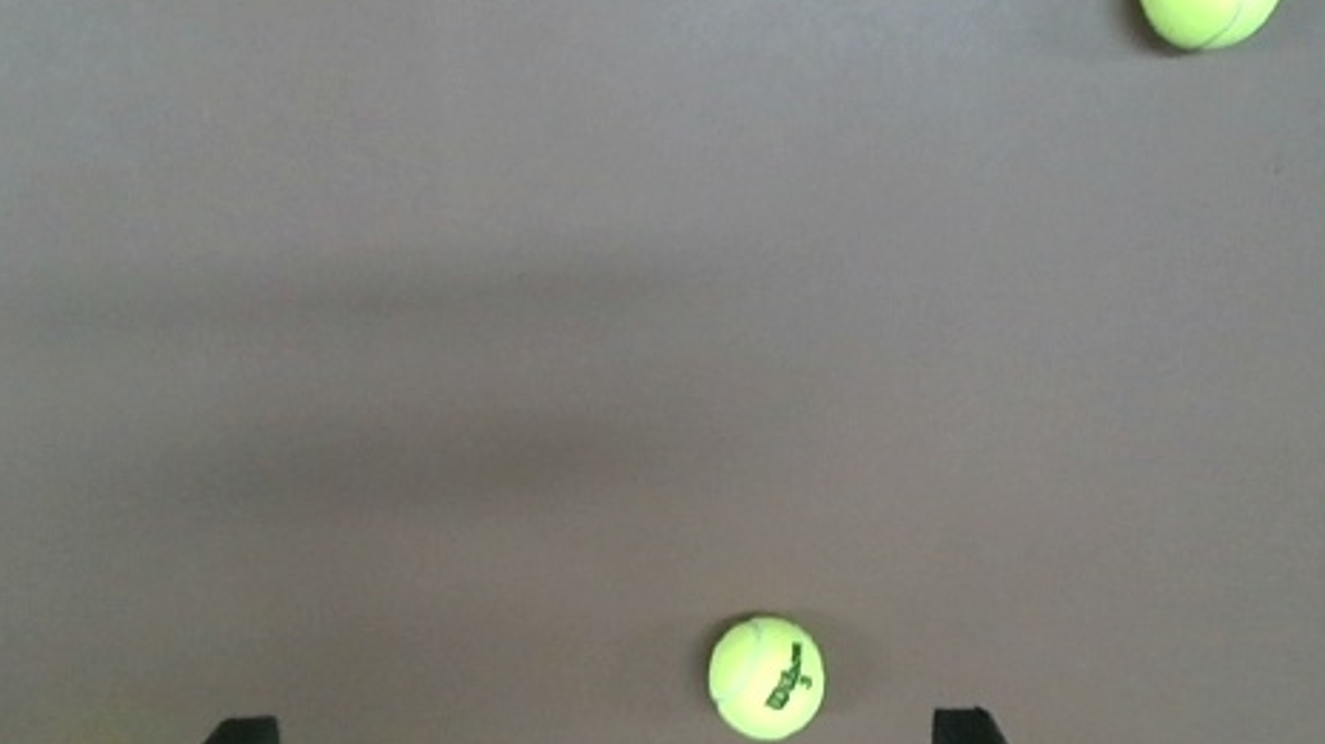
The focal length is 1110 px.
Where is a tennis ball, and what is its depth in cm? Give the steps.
Position in the image: (765, 677)
Opposite edges: (767, 614), (767, 742)
Size in pixels = 742 - 614 = 128 px
Real size ≈ 7.2 cm
Depth = focal length · real size / size in pixels = 1110 · 7.2 / 128 = 62.4 cm
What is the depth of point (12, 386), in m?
0.657
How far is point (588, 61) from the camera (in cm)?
61.1
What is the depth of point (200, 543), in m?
0.676
